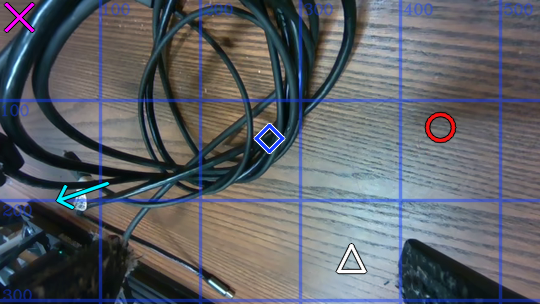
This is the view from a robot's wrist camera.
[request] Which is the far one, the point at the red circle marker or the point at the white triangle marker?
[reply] Out of the point at the red circle marker and the point at the white triangle marker, the one further from the camera is the point at the white triangle marker.
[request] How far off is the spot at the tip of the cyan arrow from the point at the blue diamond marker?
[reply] Straight-line distance, the point at the blue diamond marker to the spot at the tip of the cyan arrow: 385 mm.
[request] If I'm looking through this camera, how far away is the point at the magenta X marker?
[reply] From the look of it, the point at the magenta X marker is 241 mm from the camera.
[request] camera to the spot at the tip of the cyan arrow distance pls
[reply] Seen from the camera, the spot at the tip of the cyan arrow lies at a depth of 387 mm.
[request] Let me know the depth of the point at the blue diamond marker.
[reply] The camera is separated from the point at the blue diamond marker by 161 mm.
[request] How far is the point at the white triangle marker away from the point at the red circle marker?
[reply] The Euclidean distance from the point at the white triangle marker to the point at the red circle marker measures 102 mm.
